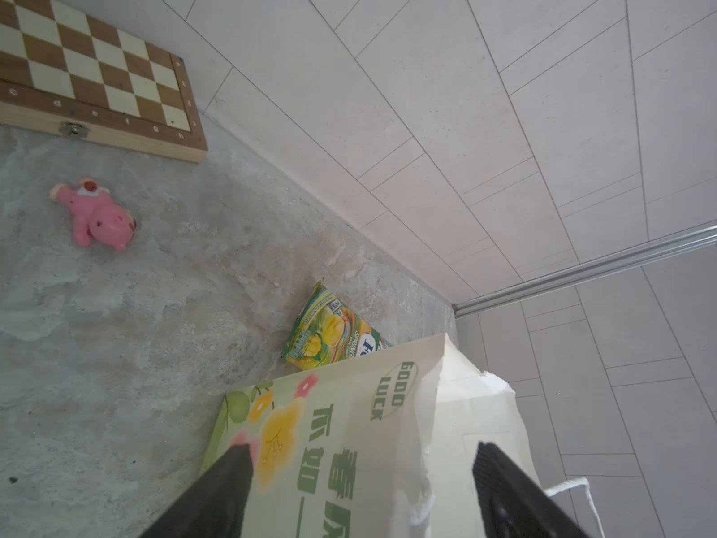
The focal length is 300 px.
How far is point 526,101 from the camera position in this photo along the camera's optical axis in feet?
1.43

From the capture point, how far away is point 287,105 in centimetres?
44.6

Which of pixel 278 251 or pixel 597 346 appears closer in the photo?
pixel 278 251

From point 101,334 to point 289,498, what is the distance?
218 millimetres

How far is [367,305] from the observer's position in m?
0.57

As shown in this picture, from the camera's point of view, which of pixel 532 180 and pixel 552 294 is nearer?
pixel 532 180

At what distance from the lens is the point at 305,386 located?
229mm

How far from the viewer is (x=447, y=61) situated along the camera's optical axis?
39.8 centimetres

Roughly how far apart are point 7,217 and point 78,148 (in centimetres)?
9.0

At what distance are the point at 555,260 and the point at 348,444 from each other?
779mm

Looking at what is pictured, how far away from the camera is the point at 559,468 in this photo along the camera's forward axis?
63.8 cm

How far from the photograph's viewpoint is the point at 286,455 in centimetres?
19.1

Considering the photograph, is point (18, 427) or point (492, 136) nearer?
point (18, 427)

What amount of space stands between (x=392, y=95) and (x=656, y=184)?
0.51 meters

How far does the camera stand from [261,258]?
420mm

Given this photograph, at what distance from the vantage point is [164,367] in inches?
11.30

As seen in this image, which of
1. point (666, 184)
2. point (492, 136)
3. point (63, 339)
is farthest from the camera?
point (666, 184)

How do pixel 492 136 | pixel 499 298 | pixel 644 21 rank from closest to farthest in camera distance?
pixel 644 21 → pixel 492 136 → pixel 499 298

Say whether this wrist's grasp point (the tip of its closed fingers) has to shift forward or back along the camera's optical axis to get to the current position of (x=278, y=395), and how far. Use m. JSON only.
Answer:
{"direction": "forward", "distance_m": 0.154}

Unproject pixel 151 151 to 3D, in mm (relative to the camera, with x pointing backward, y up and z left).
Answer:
(-345, 122, 231)

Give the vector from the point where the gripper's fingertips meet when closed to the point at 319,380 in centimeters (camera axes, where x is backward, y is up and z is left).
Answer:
(-13.3, -2.3, 3.0)

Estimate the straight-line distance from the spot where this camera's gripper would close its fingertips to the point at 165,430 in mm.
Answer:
265

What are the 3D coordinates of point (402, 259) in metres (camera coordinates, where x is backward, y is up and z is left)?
(-0.749, 0.018, -0.109)

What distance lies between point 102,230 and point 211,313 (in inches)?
4.77

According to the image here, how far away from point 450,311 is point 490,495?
0.81 m

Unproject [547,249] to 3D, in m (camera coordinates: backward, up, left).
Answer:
(-0.713, 0.041, -0.454)

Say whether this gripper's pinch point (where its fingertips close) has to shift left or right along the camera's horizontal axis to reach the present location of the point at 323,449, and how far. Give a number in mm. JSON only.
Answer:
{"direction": "left", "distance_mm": 21}
